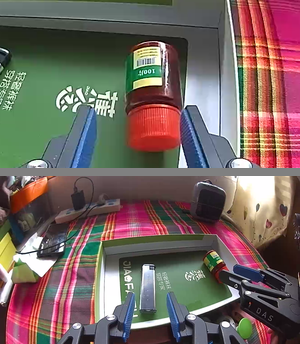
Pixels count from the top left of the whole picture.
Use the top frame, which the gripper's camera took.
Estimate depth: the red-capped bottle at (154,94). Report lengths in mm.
The camera is 137 mm from the red-capped bottle at (154,94).
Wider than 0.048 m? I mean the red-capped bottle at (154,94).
No
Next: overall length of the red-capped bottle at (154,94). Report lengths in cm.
It's 6 cm long.
